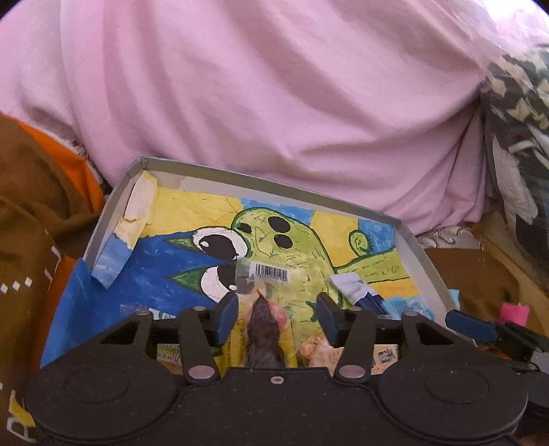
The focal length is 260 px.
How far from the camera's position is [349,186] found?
31.5 centimetres

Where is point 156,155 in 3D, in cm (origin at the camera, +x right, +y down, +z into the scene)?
(-12.2, -8.3, 23.0)

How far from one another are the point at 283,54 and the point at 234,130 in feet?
0.315

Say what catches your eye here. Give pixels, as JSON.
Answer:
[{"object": "dark snack packet", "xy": [264, 335]}]

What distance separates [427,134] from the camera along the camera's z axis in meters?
0.319

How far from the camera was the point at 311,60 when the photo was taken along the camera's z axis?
219mm

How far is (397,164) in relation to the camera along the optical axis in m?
0.320

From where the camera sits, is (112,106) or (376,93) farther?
(376,93)

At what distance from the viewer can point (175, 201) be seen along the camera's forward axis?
24.0 centimetres

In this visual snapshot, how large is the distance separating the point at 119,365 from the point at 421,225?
1.359 ft

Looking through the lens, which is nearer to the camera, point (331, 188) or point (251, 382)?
point (251, 382)

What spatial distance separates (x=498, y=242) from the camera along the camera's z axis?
41.1 cm

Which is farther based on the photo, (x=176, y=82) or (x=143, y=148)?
(x=143, y=148)

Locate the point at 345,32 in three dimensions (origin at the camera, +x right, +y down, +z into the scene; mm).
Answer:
(79, -241, 223)

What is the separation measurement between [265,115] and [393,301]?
0.787 feet

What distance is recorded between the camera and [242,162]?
25.9 cm

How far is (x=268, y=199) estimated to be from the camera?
0.287 metres

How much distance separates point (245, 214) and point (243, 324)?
5.19 inches
